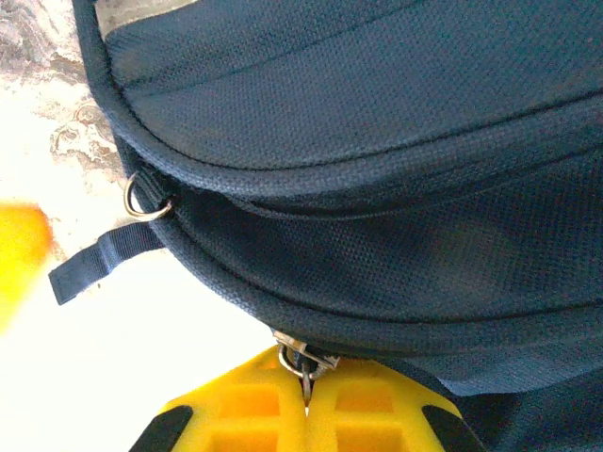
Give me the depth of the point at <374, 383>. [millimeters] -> It's about 71 mm away.
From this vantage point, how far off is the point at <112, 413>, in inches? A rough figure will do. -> 9 in, roughly.
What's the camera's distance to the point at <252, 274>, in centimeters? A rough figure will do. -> Its depth is about 8 cm.
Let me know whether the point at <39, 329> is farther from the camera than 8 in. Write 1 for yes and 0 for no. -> 1
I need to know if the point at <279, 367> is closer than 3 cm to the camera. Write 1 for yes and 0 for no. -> 0
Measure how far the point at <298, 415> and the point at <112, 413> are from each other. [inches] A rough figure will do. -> I get 9 in.
